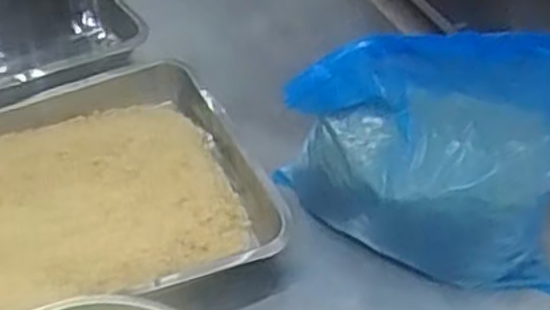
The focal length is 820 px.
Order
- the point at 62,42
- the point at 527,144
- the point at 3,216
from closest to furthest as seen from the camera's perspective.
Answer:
the point at 527,144 → the point at 3,216 → the point at 62,42

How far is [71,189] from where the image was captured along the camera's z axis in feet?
2.547

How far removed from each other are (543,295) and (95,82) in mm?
489

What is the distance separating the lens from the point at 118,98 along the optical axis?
0.869m

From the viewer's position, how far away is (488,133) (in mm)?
688

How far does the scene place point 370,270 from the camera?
78.5cm

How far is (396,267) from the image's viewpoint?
78.5cm

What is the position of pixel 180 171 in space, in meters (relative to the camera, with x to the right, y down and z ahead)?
(-0.093, 0.016, 0.799)

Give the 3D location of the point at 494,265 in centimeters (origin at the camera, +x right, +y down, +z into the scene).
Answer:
(19.3, 9.7, 73.8)

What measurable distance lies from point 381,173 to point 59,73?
36.5cm

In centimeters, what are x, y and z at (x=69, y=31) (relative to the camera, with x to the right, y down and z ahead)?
(-25.6, -15.4, 100.2)

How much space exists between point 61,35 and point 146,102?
0.640 feet

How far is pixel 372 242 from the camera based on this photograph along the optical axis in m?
0.776

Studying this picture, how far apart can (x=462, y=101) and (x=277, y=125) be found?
30.0cm

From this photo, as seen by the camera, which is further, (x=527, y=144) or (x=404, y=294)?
(x=404, y=294)

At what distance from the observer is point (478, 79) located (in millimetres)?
679

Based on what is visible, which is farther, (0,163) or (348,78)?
(0,163)

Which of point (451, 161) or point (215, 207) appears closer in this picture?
point (451, 161)

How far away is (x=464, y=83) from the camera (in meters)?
0.689

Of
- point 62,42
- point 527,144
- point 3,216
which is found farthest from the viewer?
point 62,42

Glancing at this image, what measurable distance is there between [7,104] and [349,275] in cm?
38.7

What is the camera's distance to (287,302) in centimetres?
75.2

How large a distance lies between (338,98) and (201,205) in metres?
0.161
